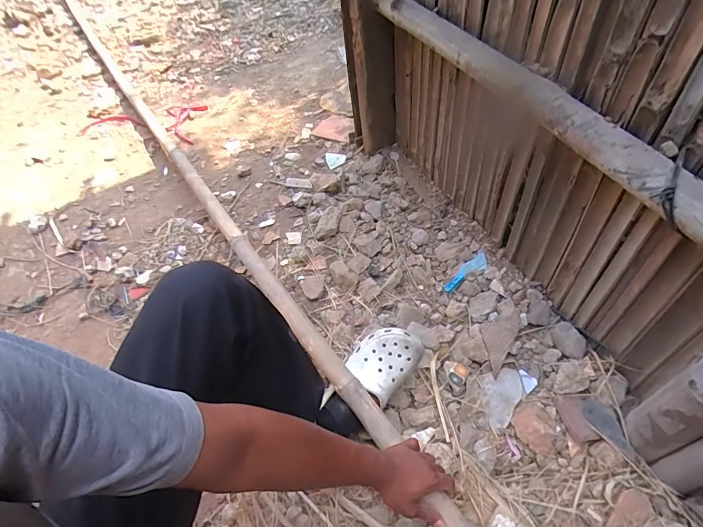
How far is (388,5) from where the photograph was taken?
2.780ft

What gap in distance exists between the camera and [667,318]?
605 millimetres

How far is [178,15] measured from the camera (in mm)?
1694

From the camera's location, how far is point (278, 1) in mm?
1812

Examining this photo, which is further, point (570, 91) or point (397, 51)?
point (397, 51)

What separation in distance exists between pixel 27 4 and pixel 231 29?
3.455ft

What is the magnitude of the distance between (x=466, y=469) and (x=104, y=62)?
183.6cm

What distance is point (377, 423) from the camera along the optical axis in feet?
2.107

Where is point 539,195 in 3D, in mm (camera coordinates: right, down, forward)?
(354, -127, 749)

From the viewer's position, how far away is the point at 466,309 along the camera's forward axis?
0.846 meters

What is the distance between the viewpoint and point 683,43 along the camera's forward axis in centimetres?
46.3

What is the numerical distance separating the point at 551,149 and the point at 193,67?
1354 mm

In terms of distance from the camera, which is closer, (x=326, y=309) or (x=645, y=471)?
(x=645, y=471)

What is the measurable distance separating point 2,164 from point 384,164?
123.9 cm

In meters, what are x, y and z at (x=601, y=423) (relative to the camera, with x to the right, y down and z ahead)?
(0.434, 0.278, 0.693)

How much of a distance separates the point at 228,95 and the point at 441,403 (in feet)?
4.071

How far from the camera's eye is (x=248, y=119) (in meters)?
1.348

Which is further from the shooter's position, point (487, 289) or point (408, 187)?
point (408, 187)

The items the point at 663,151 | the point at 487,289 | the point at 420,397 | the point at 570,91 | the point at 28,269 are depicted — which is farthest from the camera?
the point at 28,269

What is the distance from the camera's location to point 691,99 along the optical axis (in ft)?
1.559

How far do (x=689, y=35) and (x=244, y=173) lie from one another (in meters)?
1.025

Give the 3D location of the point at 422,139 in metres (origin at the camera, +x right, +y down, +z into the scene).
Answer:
(0.191, -0.333, 1.067)

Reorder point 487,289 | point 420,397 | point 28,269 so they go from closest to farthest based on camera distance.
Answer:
point 420,397, point 487,289, point 28,269
